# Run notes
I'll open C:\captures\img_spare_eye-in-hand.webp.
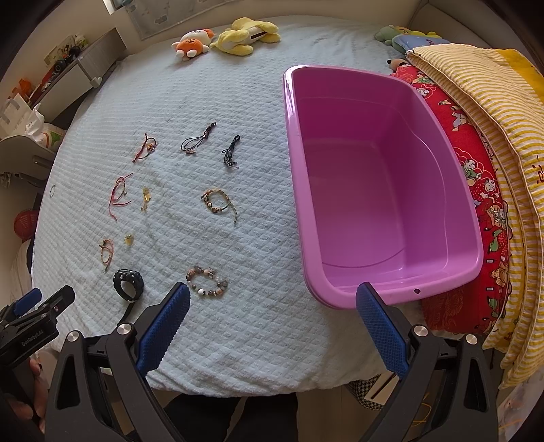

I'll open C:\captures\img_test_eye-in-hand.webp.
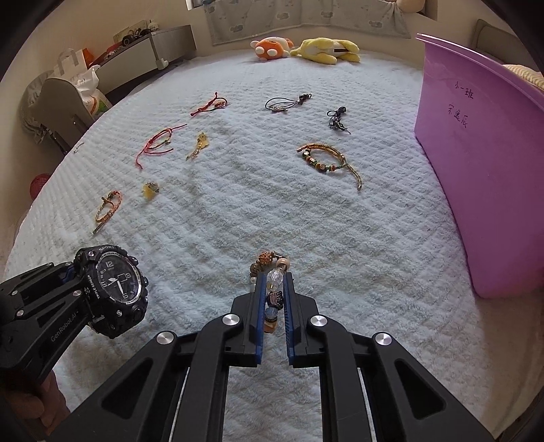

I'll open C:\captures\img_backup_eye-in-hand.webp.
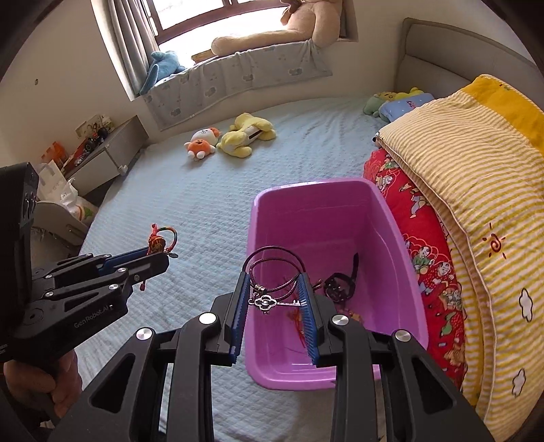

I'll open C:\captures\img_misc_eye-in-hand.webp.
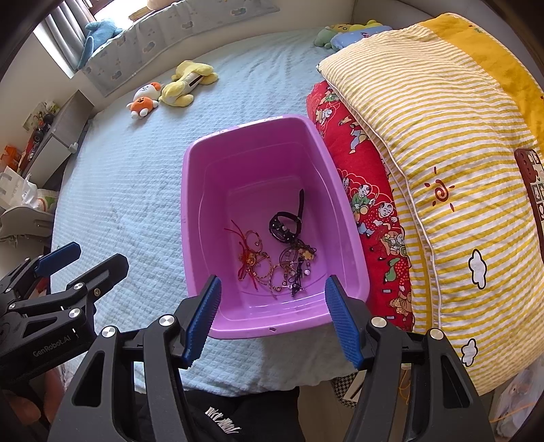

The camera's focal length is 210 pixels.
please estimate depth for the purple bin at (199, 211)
366 millimeters
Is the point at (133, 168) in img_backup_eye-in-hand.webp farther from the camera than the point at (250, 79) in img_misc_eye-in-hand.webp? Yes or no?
yes
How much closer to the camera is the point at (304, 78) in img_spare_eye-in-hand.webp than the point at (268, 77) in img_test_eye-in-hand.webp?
168 millimeters
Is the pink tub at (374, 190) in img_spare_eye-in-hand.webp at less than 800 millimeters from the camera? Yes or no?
yes
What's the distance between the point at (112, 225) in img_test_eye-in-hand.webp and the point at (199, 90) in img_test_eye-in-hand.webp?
446 millimeters
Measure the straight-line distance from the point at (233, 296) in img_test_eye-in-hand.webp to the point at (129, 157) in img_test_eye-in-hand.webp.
335 millimeters
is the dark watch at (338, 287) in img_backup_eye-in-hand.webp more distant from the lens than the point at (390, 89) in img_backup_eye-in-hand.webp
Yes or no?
no
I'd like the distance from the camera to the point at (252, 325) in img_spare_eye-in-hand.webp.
337 millimeters
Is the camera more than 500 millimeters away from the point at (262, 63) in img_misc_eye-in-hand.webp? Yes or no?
yes
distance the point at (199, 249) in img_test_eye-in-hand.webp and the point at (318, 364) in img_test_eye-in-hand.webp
152 millimeters
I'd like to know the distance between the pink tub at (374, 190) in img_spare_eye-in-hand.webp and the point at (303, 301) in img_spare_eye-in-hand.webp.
265 millimeters
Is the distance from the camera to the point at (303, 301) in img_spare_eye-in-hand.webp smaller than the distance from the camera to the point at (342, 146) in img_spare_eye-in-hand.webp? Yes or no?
yes
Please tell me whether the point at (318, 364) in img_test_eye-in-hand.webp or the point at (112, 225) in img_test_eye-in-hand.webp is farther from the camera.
the point at (112, 225) in img_test_eye-in-hand.webp
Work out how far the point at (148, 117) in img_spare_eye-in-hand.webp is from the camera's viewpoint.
484 millimeters
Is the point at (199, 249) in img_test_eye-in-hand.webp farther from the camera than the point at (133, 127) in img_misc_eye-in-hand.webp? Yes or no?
no
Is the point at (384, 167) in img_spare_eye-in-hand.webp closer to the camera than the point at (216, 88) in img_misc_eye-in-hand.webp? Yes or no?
yes
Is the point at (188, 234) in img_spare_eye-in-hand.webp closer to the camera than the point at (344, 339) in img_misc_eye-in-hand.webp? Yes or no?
no
